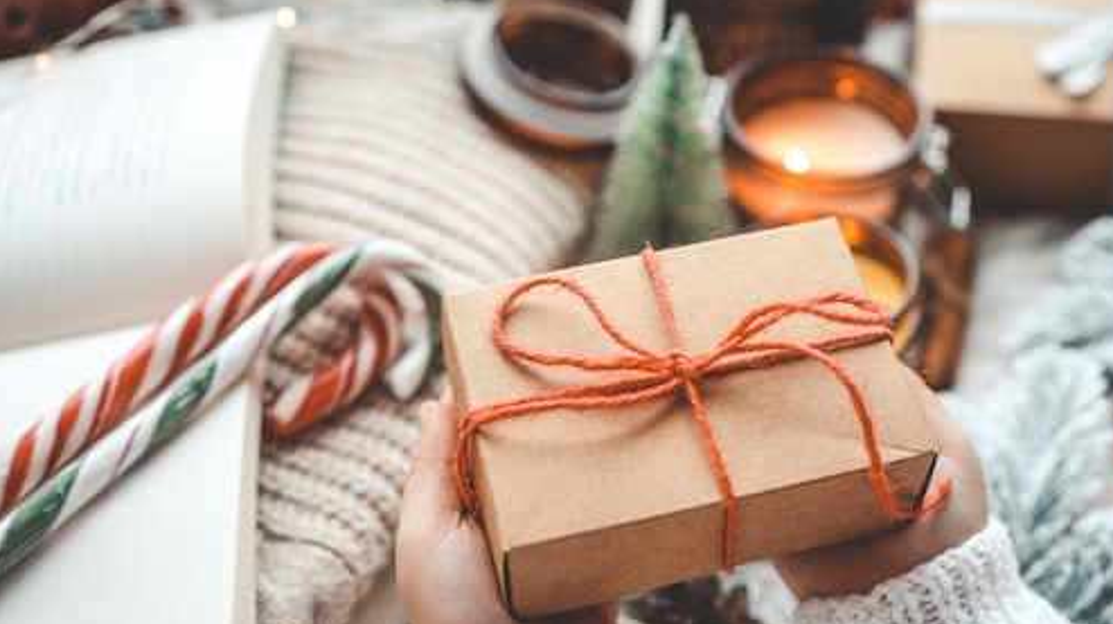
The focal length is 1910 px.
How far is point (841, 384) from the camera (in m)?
0.574
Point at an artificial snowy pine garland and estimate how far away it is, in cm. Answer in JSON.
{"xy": [1057, 498], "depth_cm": 72.9}
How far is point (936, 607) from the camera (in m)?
0.615
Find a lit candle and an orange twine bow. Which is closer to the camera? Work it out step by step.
Lit candle: at (821, 136), depth ≈ 82.2 cm
Orange twine bow: at (688, 375), depth ≈ 56.8 cm
Compare the depths: 56.8 < 82.2
Closer: orange twine bow
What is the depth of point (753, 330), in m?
0.577
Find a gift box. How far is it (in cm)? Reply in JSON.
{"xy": [654, 449], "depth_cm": 56.2}
